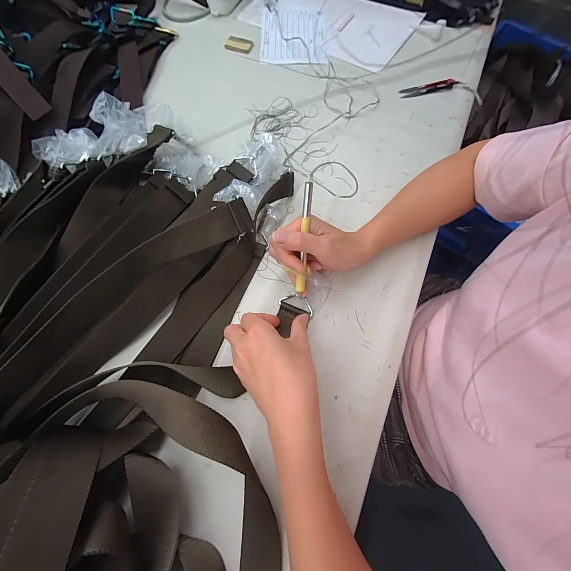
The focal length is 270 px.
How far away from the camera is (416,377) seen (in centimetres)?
36.7

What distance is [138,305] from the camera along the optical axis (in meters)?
0.33

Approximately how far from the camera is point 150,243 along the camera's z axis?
0.31 m

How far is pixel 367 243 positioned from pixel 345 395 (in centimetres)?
18.4

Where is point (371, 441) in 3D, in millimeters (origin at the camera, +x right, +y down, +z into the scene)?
(94, 171, 294)

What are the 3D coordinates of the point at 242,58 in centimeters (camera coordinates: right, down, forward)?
(-9.0, -47.2, 55.5)

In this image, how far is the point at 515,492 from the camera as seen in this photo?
0.20 metres

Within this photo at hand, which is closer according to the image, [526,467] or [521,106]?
[526,467]

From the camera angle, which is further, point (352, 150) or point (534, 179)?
point (352, 150)

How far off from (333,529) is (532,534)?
0.437 feet

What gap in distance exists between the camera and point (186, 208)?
39.3cm

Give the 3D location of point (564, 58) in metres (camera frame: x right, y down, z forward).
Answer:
(1.027, -0.836, 0.985)

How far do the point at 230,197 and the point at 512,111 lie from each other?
860mm

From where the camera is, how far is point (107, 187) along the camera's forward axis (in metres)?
0.36

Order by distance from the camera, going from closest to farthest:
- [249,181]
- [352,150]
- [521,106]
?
1. [249,181]
2. [352,150]
3. [521,106]

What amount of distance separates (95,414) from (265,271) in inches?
10.33

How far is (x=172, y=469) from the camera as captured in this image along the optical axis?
0.28 m

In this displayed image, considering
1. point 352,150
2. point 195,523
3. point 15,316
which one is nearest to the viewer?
point 195,523

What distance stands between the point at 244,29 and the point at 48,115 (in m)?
0.45

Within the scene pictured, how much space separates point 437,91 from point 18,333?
0.77 meters

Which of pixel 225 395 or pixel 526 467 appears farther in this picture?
pixel 225 395

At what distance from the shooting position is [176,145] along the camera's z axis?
42.9 cm

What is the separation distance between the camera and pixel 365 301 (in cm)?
35.9
